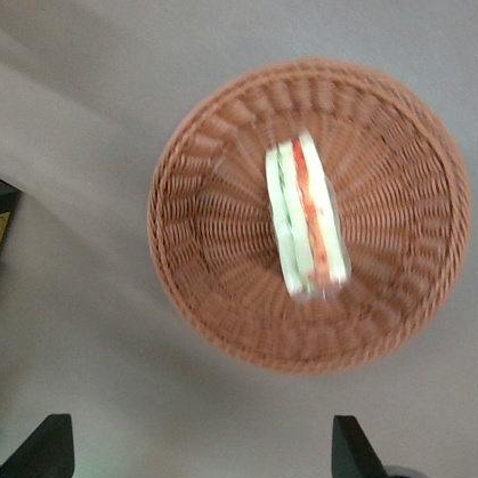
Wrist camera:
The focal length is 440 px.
EE-frame vertical error the plastic-wrapped sandwich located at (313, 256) (cm; use signs: + is down) = -4.0
gripper advance to level with the reddish-brown wicker basket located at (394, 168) (cm) = 27.6
the plastic-wrapped sandwich camera range (cm) = 34.7
sideways and up-down fingertip shift to the reddish-brown wicker basket (cm; count right and down as positive) = (+16.0, -11.4)
the plastic-wrapped sandwich sideways distance from gripper (cm; positive means right) = +7.1
